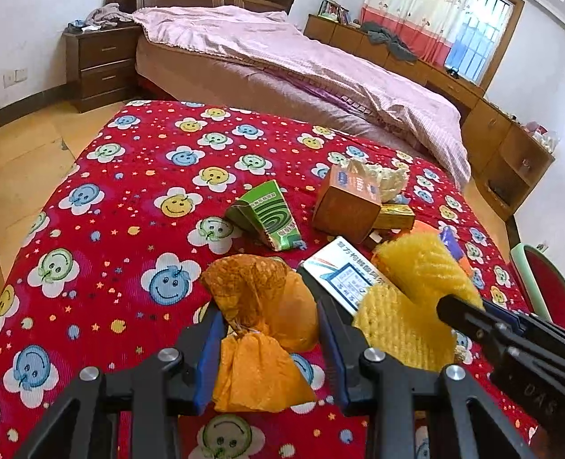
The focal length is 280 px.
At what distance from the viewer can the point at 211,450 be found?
0.341ft

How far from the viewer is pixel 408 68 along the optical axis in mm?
2509

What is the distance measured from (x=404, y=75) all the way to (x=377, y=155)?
297.5 cm

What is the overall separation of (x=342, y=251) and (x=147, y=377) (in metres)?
0.165

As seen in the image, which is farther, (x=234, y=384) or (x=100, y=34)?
(x=100, y=34)

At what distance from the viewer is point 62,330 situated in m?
0.117

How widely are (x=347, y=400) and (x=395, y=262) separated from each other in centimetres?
12.5

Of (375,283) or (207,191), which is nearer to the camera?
(375,283)

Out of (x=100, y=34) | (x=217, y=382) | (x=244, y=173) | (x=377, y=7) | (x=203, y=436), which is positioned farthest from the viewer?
(x=377, y=7)

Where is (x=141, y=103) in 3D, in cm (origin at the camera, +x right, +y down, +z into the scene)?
(-20.2, -18.2, 33.1)

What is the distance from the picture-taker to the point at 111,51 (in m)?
1.137

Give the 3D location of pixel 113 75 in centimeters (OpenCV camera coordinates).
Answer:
(-102.3, -94.6, 125.5)

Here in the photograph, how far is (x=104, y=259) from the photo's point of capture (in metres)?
0.160

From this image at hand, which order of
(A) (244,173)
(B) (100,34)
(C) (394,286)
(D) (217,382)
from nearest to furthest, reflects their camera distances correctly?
(D) (217,382)
(C) (394,286)
(A) (244,173)
(B) (100,34)

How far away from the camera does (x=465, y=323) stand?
0.127 metres

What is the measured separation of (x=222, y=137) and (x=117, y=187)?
146 mm

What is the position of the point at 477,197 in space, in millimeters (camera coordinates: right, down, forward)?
(1796, -298, 2066)

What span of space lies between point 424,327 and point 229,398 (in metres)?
0.127

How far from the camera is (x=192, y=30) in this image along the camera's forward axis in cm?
120.7

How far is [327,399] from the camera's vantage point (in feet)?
0.460

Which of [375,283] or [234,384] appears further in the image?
[375,283]

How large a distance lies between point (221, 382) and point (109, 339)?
0.089 m

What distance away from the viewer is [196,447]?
0.103 meters
